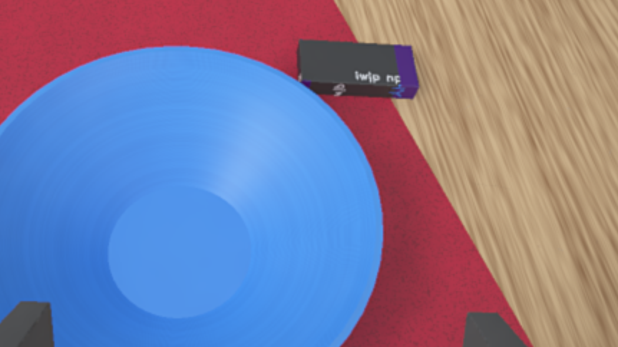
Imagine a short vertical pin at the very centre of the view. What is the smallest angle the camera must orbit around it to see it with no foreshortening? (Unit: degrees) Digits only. 58
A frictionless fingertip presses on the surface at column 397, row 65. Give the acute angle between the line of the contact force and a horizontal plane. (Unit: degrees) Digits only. 90
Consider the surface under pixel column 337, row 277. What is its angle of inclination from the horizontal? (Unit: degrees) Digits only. 47
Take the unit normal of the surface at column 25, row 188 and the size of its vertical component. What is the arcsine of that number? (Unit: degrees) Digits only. 45
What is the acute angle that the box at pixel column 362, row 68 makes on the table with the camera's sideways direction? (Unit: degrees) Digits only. 3
